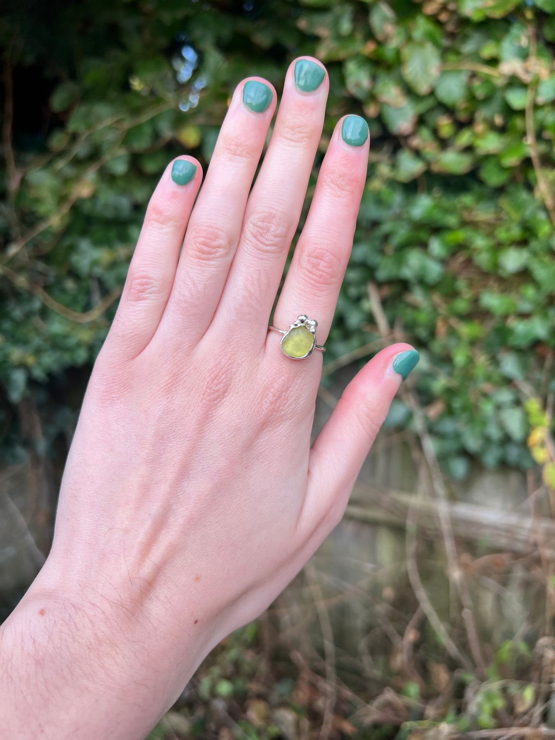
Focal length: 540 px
What's the overall length of the silver bezel setting? (in millimetres) No need to be exact.

about 15 mm

how wide would u say the silver ring is
(in millimetres) No need to be exact.

about 15 mm

What's the depth of the silver bezel setting in this frame? (in millimetres) No need to be exact.

about 175 mm

Measure the straight-line distance from the silver ring at 299,338 to the silver bezel setting at 309,327. (in millimetres) No need to be exact.

about 5 mm

How far away from the viewer does the silver ring sit? (in millimetres) No need to be exact.

about 175 mm

How much is the width of the silver bezel setting? (in millimetres) No need to be exact.

about 10 mm

